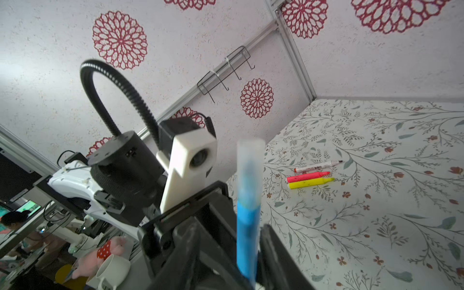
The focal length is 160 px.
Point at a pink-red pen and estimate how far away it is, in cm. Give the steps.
Pixel: (307, 177)
Edges: (287, 180), (329, 172)
Apparent size = sqrt((329 - 287)**2 + (180 - 172)**2) = 43 px
Physical size ~ 11.6 cm
Distance = focal length * physical size / apparent size = 160 * 11.6 / 43 = 43.2 cm
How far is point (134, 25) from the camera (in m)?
0.564
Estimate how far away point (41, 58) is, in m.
0.515
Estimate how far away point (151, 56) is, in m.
0.600
